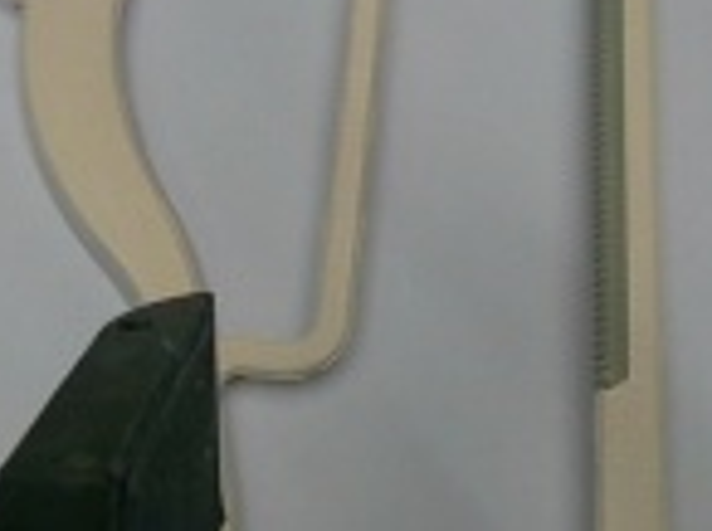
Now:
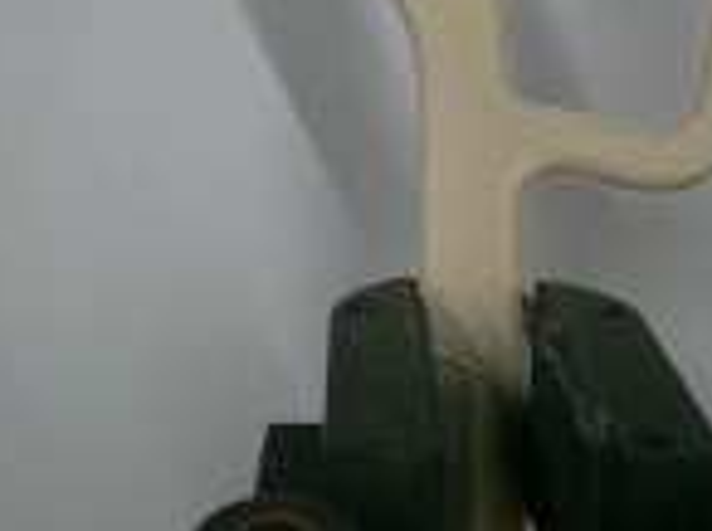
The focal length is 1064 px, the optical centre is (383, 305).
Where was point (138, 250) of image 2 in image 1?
out of view
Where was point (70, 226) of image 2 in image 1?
out of view
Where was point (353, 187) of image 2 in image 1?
out of view
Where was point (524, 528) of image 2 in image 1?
on the gripper
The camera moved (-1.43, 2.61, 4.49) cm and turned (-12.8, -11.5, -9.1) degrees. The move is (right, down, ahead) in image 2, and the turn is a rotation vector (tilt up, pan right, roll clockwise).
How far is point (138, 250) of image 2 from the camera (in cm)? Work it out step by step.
Same point in image 1: out of view, so can't triangulate
Depth: about 14.3 cm
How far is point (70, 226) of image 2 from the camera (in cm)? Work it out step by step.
Same point in image 1: out of view, so can't triangulate
Depth: about 14.5 cm
